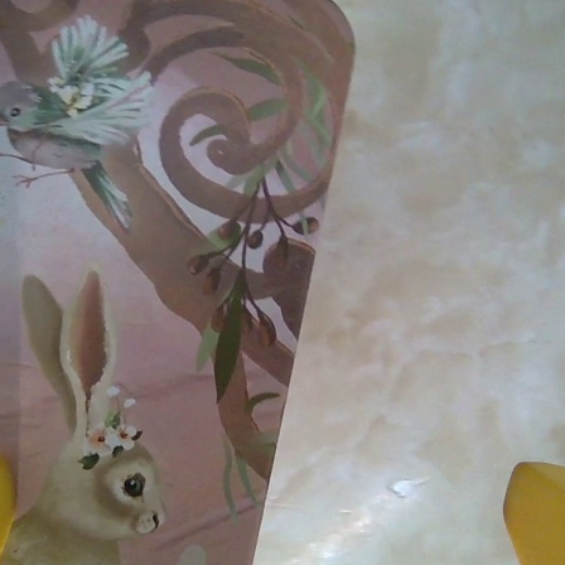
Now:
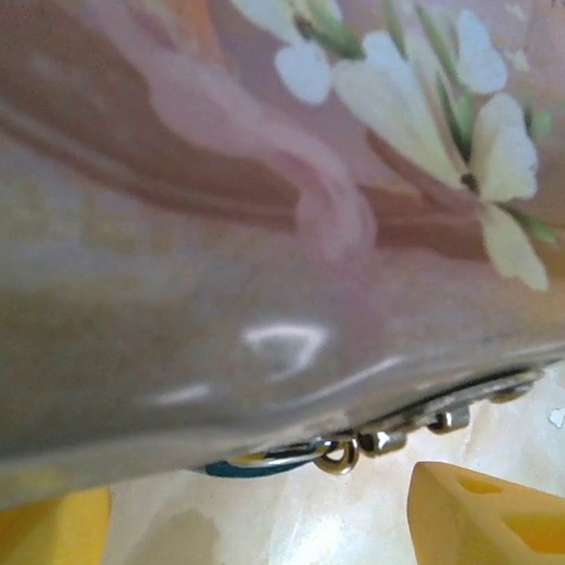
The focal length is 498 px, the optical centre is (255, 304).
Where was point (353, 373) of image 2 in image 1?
out of view
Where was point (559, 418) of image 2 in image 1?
[405, 487]
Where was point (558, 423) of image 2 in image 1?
[401, 492]
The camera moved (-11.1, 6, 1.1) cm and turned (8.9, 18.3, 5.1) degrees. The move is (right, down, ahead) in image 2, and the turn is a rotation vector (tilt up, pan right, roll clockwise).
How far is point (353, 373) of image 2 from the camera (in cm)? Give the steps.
In image 1: out of view, so can't triangulate
Depth ~ 3.2 cm
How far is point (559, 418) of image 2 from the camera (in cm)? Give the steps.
In image 1: (405, 487)
Lens distortion: small
Corrected for the turn = (405, 487) rotated by (-8.9, -18.3, -5.1) degrees = (265, 562)
Disparity in x = 265 - 559 = -294 px
Pixels from centre = 265 - 255 = 10 px
Depth = (focal length * move right - pixels from centre * move ahead) / disparity = (498 * (-11.1) - 10 * 1.1) / (-294) = (-5527.8 - 11) / (-294) = -5538.8 / (-294) = 18.8 cm
